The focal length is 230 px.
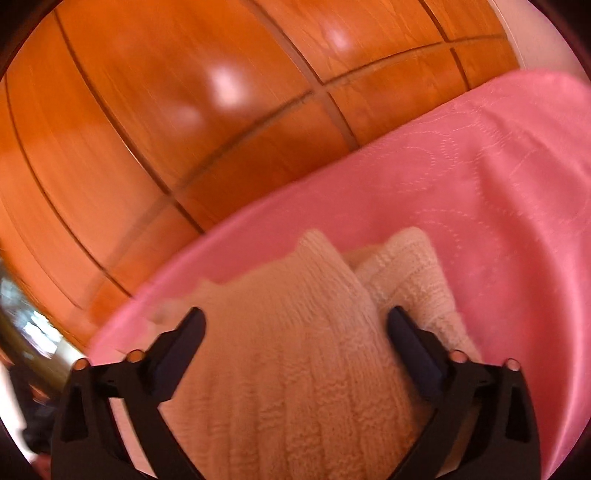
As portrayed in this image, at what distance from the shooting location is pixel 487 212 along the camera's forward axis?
0.106 m

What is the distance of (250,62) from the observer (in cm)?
33.6

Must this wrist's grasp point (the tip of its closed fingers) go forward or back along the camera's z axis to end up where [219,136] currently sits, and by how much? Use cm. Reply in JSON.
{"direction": "forward", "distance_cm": 28.8}

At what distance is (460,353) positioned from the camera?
6.1 cm

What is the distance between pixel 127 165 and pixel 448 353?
0.629m

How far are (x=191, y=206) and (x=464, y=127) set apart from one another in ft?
1.785

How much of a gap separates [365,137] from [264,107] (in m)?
0.223

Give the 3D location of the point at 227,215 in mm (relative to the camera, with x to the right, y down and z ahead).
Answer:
(-157, -73, 514)

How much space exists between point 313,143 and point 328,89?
125mm

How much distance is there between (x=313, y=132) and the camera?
429 millimetres

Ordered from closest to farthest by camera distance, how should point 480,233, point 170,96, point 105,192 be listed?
point 480,233 → point 170,96 → point 105,192

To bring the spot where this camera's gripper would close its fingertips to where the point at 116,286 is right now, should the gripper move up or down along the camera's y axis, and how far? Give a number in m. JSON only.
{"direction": "down", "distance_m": 0.101}

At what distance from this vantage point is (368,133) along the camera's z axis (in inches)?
16.99

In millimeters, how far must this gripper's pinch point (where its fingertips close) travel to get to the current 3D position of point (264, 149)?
399

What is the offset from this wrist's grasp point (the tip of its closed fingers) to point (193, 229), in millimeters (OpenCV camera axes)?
(-252, -81, 396)

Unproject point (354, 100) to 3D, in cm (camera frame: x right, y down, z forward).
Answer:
(12.4, -30.5, 39.3)

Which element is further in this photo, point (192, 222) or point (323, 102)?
point (192, 222)

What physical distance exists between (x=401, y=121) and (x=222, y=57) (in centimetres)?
40.7

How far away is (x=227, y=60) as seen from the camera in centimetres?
32.8

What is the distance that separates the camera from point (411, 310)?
0.096 metres

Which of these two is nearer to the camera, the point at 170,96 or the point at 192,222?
the point at 170,96

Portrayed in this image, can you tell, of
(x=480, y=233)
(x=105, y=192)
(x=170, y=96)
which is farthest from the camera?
(x=105, y=192)

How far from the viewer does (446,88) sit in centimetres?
36.0

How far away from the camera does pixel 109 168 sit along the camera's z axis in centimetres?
41.0

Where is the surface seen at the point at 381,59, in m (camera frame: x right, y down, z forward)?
(0.184, -0.400, 0.338)

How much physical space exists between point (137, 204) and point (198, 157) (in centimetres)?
21.2
